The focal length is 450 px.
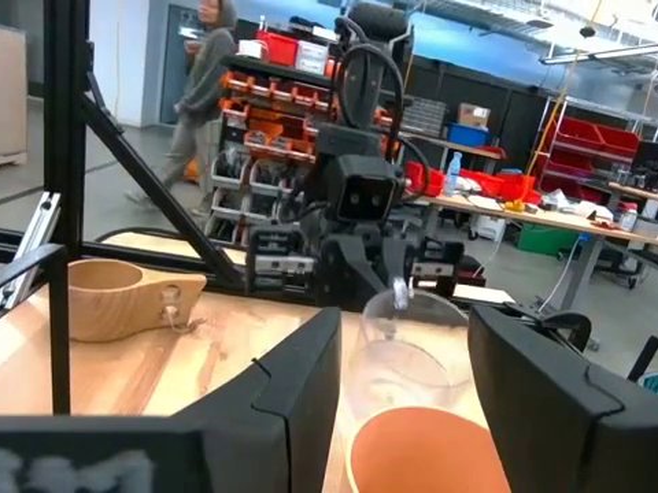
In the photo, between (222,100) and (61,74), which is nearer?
(61,74)

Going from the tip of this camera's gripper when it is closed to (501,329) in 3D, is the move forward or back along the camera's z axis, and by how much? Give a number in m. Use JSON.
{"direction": "back", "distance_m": 0.022}

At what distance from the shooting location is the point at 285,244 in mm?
355

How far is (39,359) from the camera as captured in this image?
43.9 centimetres

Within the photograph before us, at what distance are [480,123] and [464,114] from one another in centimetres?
17.3

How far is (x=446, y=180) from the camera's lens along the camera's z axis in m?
2.290

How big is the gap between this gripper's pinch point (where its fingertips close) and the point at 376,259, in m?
0.233

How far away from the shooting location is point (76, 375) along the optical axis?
1.395 ft

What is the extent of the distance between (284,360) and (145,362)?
1.434 ft

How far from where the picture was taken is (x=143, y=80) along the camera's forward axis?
193.03 inches

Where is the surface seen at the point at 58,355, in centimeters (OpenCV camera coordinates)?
(-17.1, 6.9, 29.1)

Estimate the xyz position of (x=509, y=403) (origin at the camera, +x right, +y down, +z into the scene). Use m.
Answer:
(0.034, 0.029, 0.080)

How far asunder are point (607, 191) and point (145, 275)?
157.07 inches

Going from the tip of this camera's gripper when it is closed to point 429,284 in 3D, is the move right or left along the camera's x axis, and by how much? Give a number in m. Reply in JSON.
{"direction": "right", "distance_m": 0.071}

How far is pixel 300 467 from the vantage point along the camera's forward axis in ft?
0.220

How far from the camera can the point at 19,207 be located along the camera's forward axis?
306.4 cm

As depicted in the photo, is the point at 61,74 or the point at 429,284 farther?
the point at 61,74

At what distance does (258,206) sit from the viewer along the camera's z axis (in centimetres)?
226.0

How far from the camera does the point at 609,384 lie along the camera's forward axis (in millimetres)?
63

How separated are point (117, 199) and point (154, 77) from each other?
2.263 metres

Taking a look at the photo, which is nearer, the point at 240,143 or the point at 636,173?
the point at 240,143

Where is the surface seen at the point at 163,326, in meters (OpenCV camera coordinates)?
(-0.190, 0.093, 0.527)

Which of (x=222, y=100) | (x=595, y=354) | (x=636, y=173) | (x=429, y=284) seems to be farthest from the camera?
(x=636, y=173)

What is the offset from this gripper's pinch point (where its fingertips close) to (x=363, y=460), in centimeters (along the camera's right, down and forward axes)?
(-0.4, 6.7, 6.8)

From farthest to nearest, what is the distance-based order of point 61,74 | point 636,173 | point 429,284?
point 636,173 > point 61,74 > point 429,284

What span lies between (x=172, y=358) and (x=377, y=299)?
1.015ft

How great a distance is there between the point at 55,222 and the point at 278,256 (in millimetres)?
381
